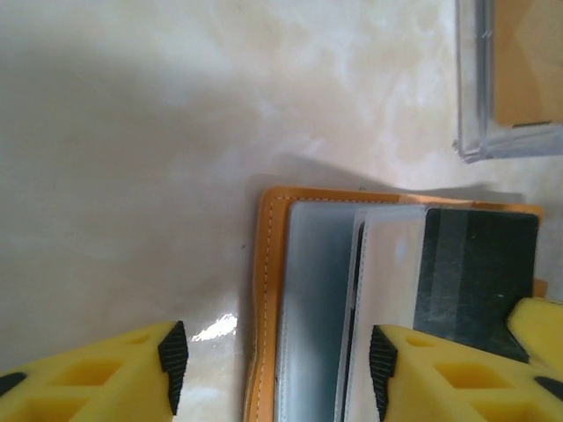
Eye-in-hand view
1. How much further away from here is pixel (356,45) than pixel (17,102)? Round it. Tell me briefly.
4 centimetres more distance.
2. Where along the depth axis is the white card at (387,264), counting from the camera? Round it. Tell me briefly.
12 centimetres or so.
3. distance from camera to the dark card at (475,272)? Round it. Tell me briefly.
14 centimetres.
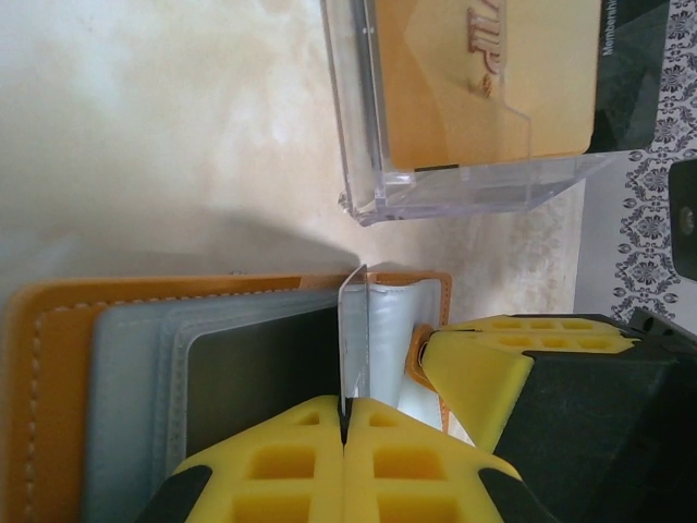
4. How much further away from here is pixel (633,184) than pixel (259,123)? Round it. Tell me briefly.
45 centimetres more distance.
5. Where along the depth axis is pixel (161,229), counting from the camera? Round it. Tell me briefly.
8 centimetres or so.
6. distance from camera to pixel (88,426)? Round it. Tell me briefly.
6 centimetres.
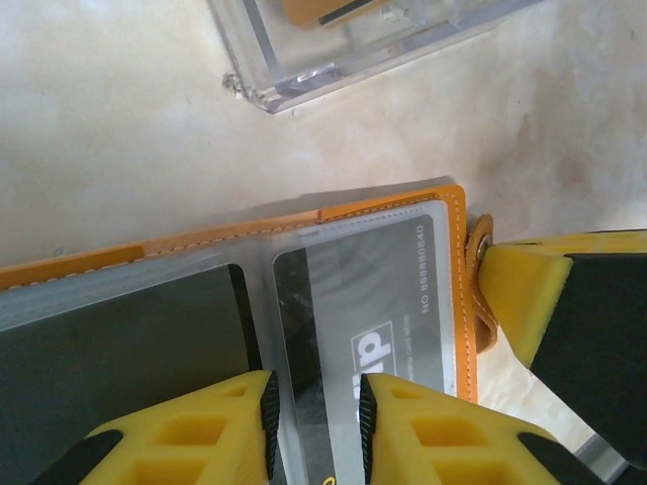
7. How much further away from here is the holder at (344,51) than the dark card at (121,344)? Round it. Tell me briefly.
3 centimetres more distance.
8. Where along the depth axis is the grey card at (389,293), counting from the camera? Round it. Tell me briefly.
11 centimetres or so.
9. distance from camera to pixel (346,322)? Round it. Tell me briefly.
10 centimetres.
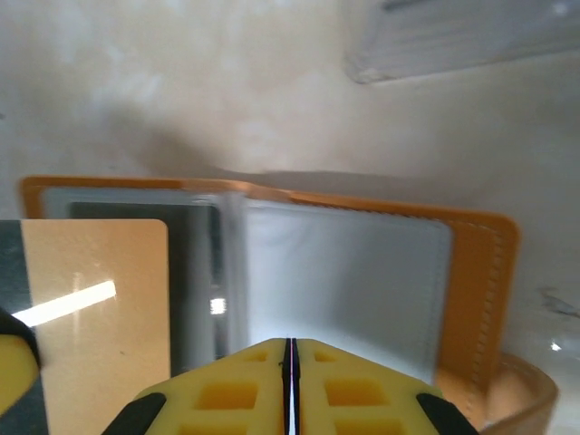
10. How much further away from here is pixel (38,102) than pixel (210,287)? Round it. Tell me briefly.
4 centimetres more distance.
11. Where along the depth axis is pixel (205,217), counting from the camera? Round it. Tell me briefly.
11 centimetres or so.
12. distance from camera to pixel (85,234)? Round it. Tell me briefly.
10 centimetres.
